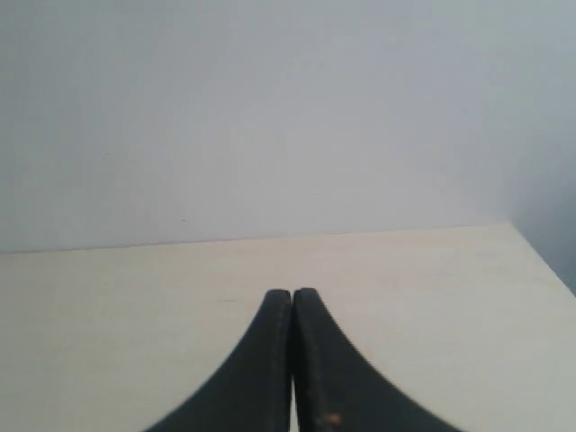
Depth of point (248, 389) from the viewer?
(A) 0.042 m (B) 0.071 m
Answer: (B)
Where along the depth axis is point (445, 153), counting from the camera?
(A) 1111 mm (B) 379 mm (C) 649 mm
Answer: (C)
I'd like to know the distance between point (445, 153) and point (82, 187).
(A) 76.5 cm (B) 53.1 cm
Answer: (B)
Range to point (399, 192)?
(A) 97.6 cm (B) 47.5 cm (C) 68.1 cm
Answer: (C)
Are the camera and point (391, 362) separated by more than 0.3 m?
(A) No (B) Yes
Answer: (B)
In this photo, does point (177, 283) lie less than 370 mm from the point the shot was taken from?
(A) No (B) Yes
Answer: (A)
